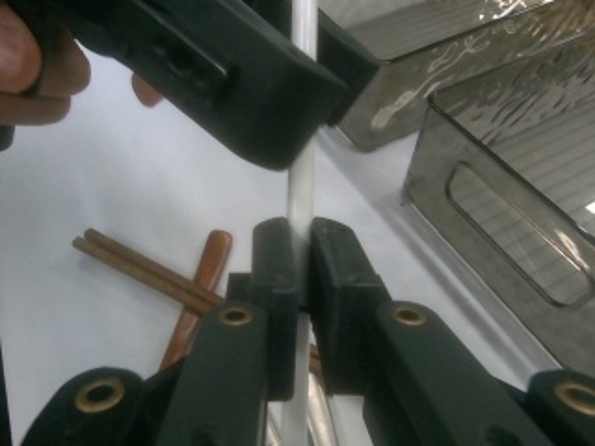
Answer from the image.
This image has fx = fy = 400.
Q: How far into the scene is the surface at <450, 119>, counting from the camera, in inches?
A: Depth: 8.3 inches.
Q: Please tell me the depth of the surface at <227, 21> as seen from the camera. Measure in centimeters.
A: Estimated at 7.2 centimeters.
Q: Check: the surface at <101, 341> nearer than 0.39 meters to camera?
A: yep
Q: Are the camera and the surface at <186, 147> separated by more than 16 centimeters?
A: yep
